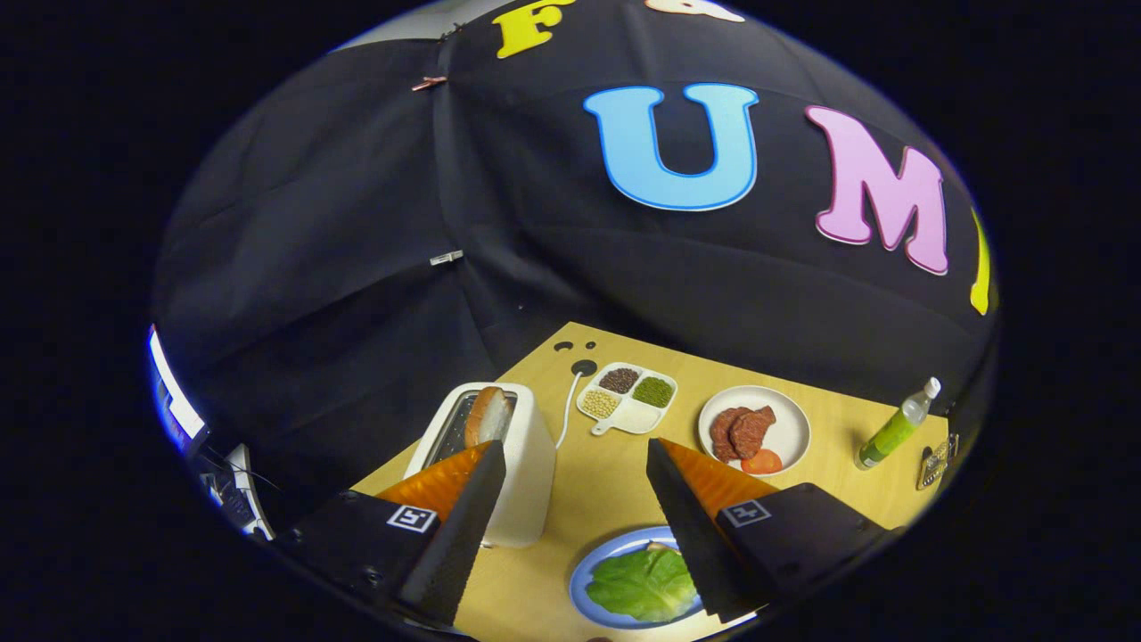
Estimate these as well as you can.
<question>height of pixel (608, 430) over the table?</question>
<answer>0.0 cm</answer>
